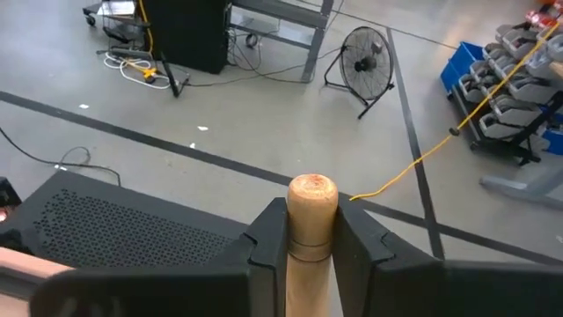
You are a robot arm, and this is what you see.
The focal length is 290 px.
Depth to the point at (143,187), please.
A) 1.4 m
B) 2.6 m
A)
Which is the far one, the point at (374,18) or the point at (412,103)?
A) the point at (412,103)
B) the point at (374,18)
B)
Which is the more distant of the point at (509,136) and the point at (100,205)?
A) the point at (100,205)
B) the point at (509,136)
B)
What's the camera depth reading for the point at (54,158)?
A) 3.0 m
B) 1.4 m
B)
What's the distance from my viewpoint to the point at (449,77)?
A) 5.1 m
B) 3.0 m
C) 1.0 m
D) 1.7 m
B)
Checking: how far is the point at (54,158) from the point at (143,187)?
A) 1.0 m
B) 0.5 m
B)
